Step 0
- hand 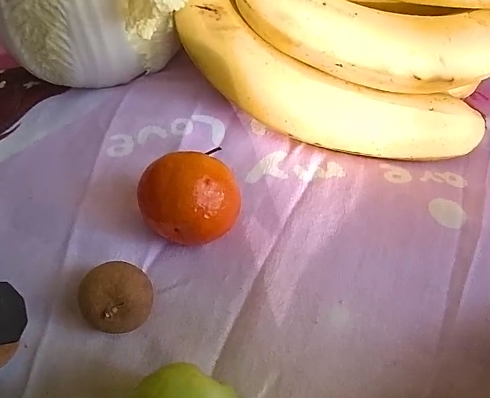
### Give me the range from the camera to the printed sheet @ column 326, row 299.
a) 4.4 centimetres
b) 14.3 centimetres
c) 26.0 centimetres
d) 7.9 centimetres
b

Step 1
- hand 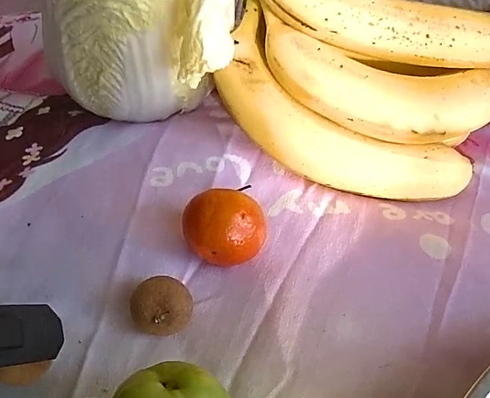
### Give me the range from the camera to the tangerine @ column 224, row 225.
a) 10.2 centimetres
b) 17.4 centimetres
b

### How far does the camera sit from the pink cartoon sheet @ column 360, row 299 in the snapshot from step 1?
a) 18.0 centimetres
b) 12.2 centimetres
a

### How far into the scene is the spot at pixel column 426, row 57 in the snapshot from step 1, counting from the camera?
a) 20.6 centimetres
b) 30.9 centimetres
a

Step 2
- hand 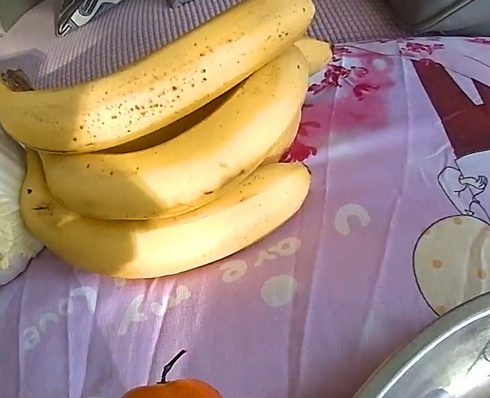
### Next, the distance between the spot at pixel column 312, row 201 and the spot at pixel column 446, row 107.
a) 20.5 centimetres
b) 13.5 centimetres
b

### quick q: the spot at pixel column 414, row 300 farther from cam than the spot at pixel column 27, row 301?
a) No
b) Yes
a

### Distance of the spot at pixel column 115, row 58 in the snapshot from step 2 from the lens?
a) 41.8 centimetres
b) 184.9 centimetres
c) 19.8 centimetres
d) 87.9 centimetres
a

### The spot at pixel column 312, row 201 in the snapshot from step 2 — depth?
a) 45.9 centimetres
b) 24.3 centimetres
b

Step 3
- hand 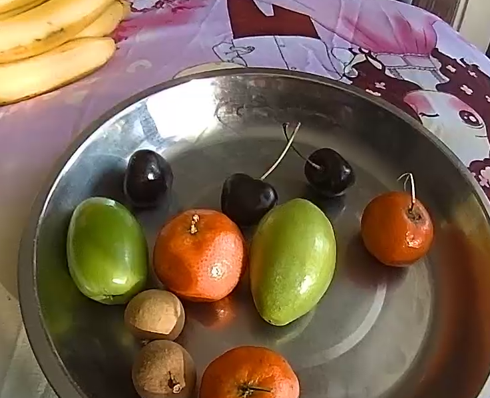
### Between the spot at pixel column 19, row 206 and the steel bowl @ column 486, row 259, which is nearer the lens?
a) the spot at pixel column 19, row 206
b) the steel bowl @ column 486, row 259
b

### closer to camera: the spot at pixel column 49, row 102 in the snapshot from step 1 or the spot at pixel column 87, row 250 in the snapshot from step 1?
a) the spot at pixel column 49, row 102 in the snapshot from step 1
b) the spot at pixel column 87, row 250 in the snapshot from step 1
b

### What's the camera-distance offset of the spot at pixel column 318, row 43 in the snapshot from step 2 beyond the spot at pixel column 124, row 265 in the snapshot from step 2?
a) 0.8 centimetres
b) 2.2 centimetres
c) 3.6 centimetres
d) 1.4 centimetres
c

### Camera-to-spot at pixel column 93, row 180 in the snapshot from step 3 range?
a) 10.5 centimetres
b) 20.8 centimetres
b

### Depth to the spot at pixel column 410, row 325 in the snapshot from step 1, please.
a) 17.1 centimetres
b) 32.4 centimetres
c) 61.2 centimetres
a

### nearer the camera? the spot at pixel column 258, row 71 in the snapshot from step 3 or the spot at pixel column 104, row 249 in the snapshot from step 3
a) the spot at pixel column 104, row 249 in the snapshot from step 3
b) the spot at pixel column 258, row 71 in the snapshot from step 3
a

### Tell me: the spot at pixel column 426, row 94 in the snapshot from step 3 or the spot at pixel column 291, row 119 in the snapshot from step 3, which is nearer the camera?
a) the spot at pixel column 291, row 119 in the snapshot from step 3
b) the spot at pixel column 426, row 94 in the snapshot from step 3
a

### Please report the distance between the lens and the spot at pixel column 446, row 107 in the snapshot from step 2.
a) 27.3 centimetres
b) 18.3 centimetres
a

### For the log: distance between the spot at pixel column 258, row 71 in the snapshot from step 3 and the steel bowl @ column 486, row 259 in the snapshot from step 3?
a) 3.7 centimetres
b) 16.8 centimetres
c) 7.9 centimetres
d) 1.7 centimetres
b

